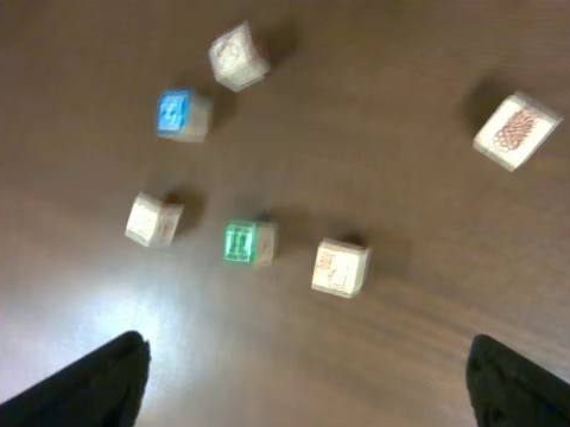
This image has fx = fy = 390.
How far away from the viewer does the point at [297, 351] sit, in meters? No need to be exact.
~0.31 m.
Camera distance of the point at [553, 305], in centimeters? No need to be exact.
~23 cm.
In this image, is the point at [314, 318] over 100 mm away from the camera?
Yes.
